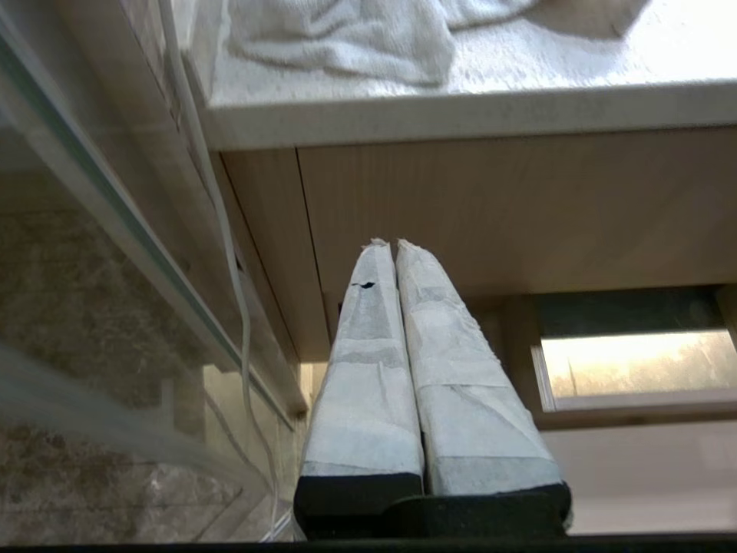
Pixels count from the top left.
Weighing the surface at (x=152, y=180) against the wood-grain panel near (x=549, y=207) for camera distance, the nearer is the surface at (x=152, y=180).
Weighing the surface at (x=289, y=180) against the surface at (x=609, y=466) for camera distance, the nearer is the surface at (x=289, y=180).
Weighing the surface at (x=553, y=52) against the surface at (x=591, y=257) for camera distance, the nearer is the surface at (x=553, y=52).
